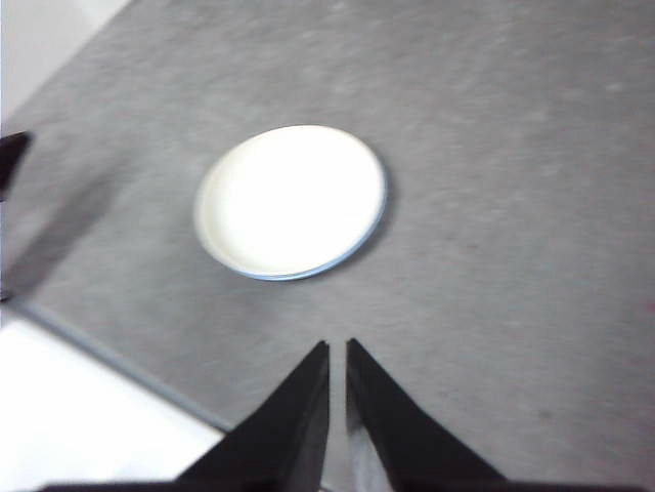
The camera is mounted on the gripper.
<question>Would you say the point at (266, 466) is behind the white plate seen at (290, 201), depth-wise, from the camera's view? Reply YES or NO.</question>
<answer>NO.</answer>
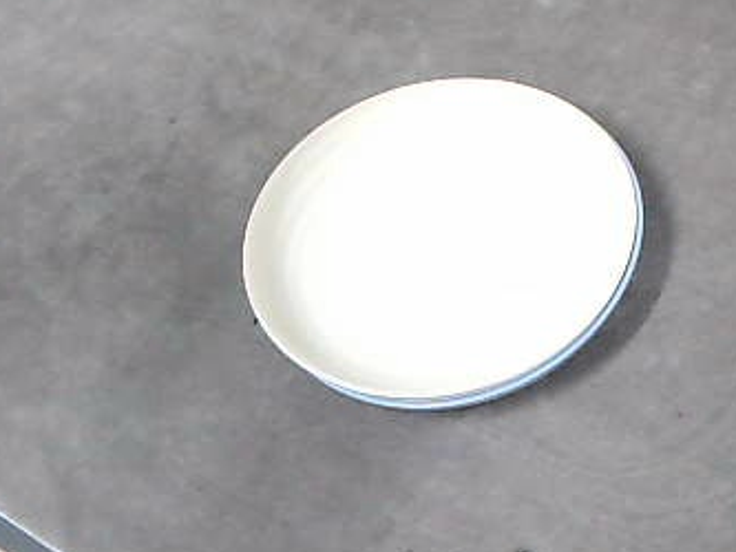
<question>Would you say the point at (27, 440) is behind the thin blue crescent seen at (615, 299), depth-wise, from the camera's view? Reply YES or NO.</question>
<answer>YES.</answer>
